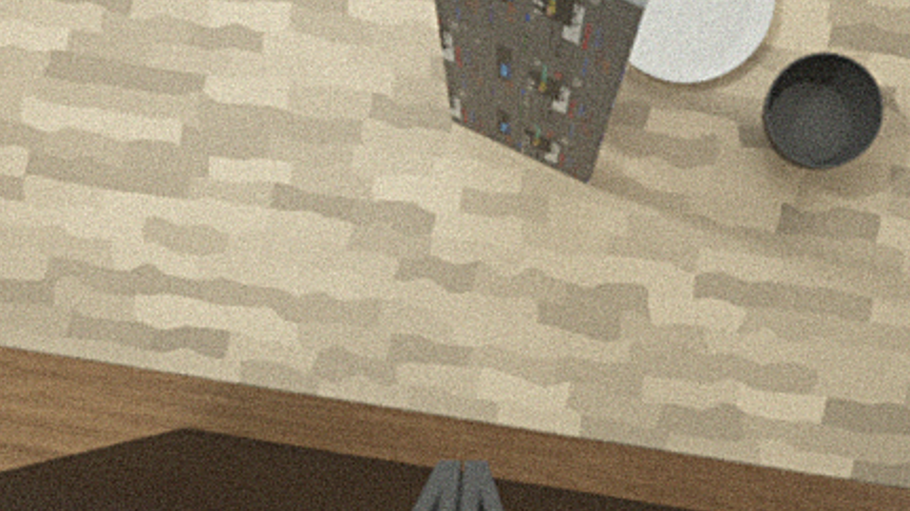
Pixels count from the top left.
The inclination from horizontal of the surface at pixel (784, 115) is 0 degrees.
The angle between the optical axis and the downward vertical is 11 degrees.
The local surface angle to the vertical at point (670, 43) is 90 degrees.
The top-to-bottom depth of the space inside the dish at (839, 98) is 3.4 centimetres.
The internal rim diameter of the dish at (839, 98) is 8.8 centimetres.
